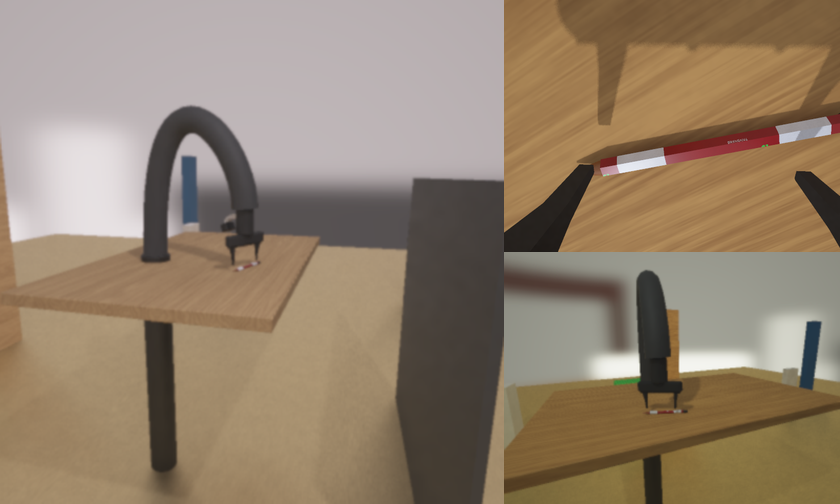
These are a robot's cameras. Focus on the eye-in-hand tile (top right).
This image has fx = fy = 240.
How far is point (762, 52) located from the pencil seen at (719, 146)? Measure in cm. Answer in a sentence.
I'd say 4.2 centimetres.
How far is point (753, 46) located from point (516, 74)? Measure in cm. Answer in a sentence.
I'd say 9.9 centimetres.
How far is point (820, 138) located from point (518, 68)? Measure in cm. Answer in a sentence.
I'd say 13.7 centimetres.
How far is point (560, 64) located from point (625, 207)? Measure in cm. Answer in a sentence.
I'd say 7.8 centimetres.
What's the depth to the pencil seen at (719, 146)? Measure in cm. Tell me briefly.
About 10.5 centimetres.
Does the camera see point (516, 74) at a greater distance than point (625, 207)? Yes or no?
No
